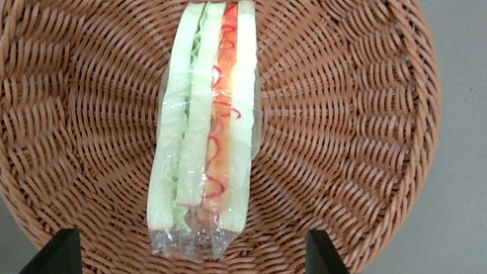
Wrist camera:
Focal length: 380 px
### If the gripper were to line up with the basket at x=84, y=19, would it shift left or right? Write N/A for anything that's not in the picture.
Left.

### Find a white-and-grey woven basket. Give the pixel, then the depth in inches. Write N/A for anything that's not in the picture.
N/A

